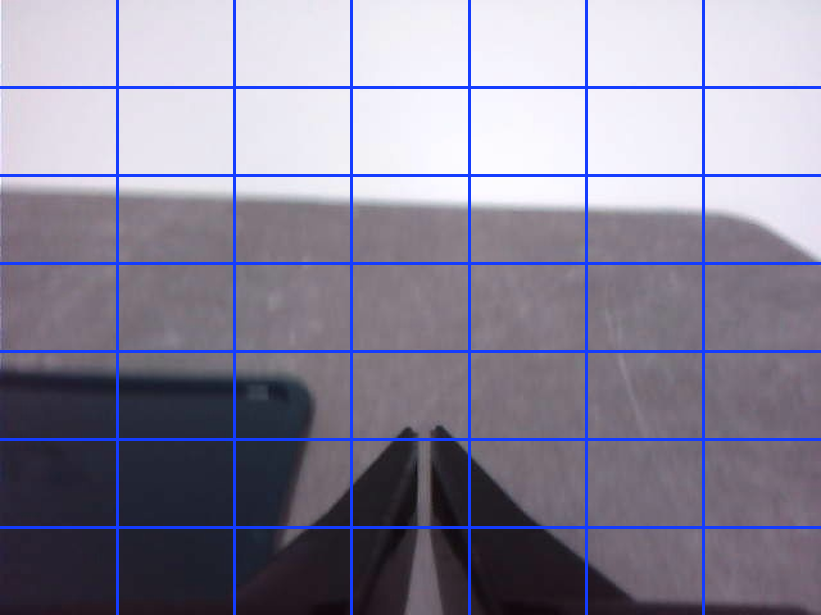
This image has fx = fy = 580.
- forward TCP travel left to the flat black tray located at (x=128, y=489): 13.4 cm
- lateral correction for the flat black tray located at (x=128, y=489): Left
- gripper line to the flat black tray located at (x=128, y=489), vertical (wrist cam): Down: 11.9 cm
